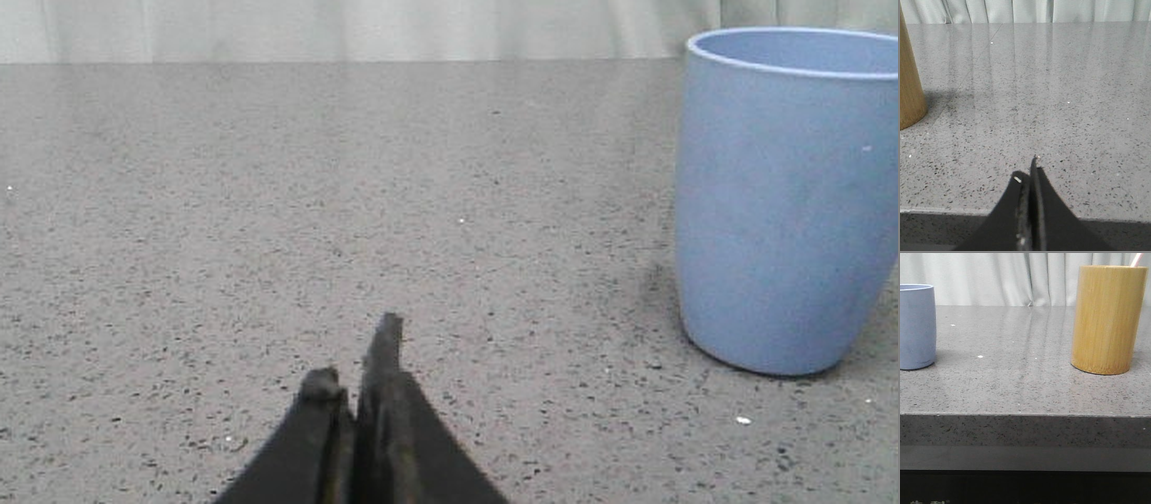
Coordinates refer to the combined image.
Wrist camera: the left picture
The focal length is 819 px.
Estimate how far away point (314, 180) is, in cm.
47.0
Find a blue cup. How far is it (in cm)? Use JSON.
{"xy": [789, 195], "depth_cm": 24.6}
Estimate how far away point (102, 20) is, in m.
0.754
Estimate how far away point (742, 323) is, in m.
0.276
